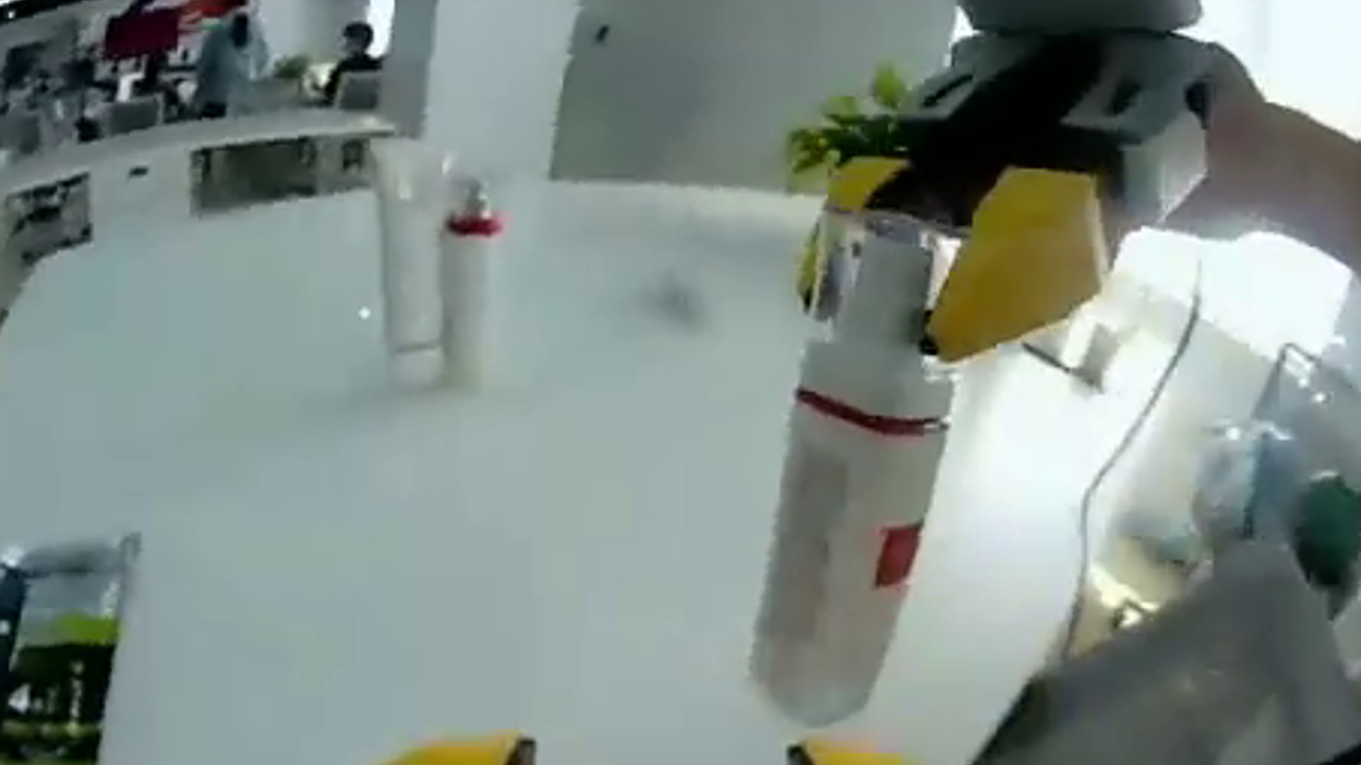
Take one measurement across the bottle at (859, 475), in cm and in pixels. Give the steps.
True size ≈ 3.3 cm
Endpoints: (783, 459), (930, 491)
Apparent size = √((930 - 783)² + (491 - 459)²) = 150 px
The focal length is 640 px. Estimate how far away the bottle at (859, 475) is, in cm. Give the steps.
Depth = focal length · true size / apparent size = 640 · 3.3 / 150 = 14.1 cm
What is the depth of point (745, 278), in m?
0.84
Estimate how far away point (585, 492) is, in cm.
38.9
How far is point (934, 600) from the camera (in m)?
0.36
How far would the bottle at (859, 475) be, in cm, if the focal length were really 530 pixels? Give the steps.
Depth = focal length · true size / apparent size = 530 · 3.3 / 150 = 11.7 cm
